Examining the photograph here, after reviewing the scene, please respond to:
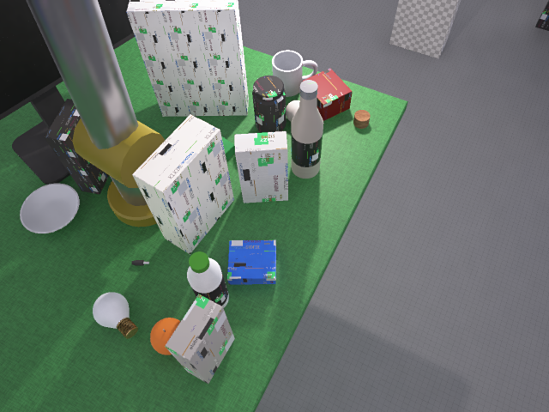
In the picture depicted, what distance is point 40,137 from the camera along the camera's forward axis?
3.410ft

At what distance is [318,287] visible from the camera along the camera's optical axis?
1.82m

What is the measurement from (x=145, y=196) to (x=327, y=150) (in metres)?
0.41

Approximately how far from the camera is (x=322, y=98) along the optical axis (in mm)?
1012

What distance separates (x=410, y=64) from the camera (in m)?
2.43

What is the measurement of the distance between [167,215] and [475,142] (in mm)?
1788

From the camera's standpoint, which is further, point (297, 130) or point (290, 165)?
point (290, 165)

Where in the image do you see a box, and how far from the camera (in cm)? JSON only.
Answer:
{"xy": [187, 183], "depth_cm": 75.5}

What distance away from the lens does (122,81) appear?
2.286ft

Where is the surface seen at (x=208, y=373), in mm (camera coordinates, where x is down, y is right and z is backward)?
(266, -104, -744)

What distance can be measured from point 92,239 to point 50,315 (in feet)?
0.52

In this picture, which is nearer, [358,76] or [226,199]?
[226,199]

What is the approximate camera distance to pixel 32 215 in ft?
3.07

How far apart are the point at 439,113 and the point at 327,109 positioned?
1421mm

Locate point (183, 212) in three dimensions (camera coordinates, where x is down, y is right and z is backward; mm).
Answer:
(11, -154, -788)

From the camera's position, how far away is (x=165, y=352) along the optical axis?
761 mm

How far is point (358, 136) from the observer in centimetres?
102.5

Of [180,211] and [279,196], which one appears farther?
[279,196]
